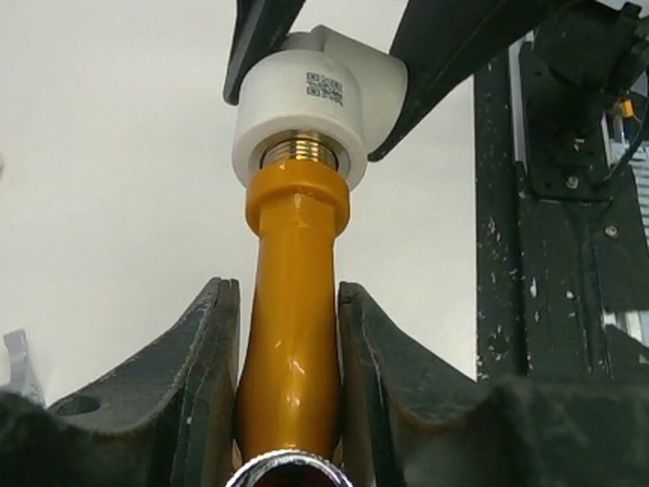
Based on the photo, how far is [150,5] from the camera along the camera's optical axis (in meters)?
0.676

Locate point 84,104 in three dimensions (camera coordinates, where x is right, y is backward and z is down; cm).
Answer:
(-24.9, -59.7, -14.5)

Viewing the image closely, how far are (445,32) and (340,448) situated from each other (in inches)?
4.78

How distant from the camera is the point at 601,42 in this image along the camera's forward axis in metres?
0.451

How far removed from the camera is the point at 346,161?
0.515 ft

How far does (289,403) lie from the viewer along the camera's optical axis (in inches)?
4.45

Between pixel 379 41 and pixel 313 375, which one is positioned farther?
pixel 379 41

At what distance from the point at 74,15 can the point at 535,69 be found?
1.702ft

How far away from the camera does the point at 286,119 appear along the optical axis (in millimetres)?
147

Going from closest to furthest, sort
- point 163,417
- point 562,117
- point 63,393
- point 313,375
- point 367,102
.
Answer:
point 163,417 < point 313,375 < point 367,102 < point 63,393 < point 562,117

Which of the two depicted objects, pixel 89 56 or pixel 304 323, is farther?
pixel 89 56

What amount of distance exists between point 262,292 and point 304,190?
0.089 feet

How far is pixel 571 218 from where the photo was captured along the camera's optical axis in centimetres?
51.7

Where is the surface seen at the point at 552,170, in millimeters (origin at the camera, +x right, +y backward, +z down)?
(204, -536, -66)

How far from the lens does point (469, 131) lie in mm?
574

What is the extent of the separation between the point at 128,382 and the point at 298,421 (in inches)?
1.52

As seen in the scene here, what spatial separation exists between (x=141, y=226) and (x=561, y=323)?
361 millimetres

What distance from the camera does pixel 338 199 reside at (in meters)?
0.145

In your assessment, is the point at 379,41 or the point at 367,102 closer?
the point at 367,102

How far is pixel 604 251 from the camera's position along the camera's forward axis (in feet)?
1.636

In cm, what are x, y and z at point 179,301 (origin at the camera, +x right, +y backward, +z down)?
(-12.0, -48.4, 4.8)

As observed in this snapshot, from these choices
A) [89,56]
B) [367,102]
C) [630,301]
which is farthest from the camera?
[89,56]

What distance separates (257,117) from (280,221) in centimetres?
3.0
